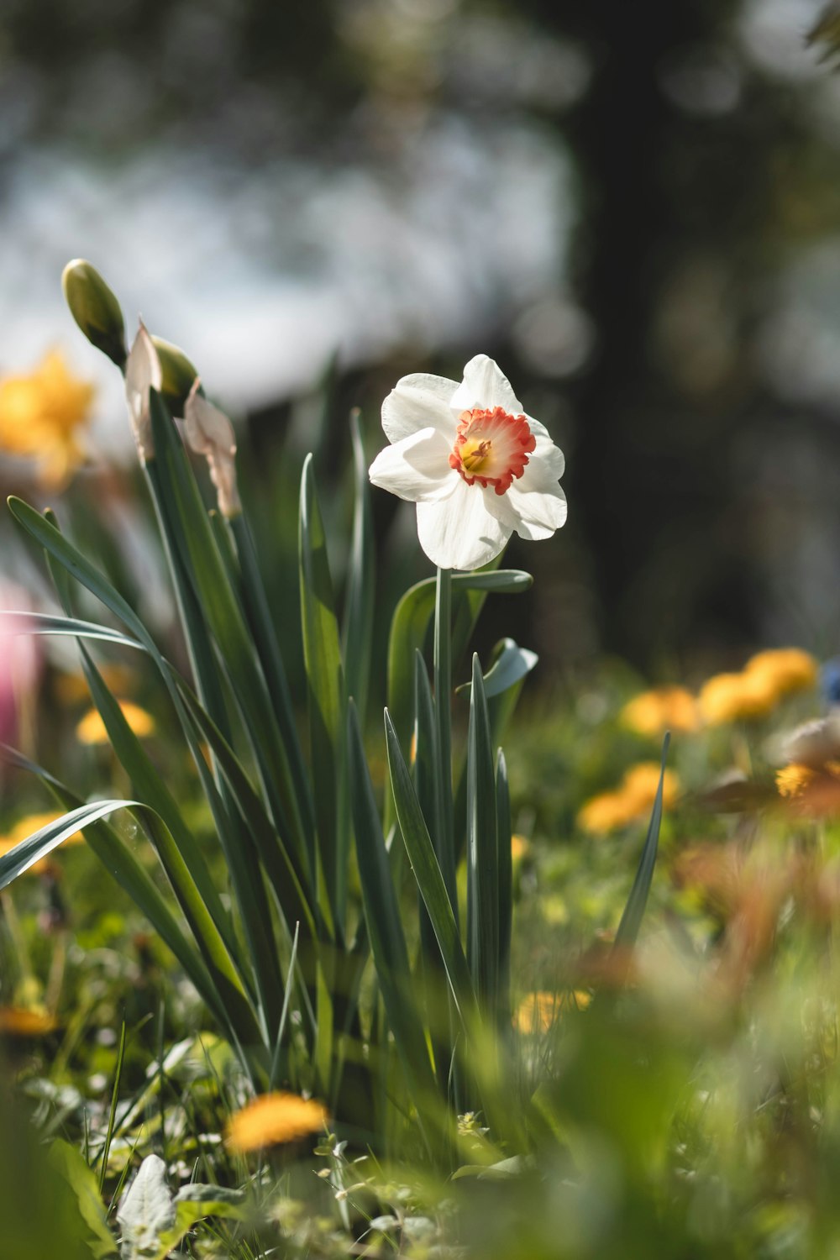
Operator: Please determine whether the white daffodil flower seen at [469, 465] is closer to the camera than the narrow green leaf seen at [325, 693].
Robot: yes
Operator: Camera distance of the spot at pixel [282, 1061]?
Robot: 55.7 cm
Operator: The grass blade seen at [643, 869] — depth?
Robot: 50.6 cm
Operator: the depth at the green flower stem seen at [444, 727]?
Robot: 51.3 cm
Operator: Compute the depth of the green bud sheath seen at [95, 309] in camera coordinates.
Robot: 54.7 cm
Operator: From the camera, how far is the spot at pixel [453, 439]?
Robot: 50.3 cm
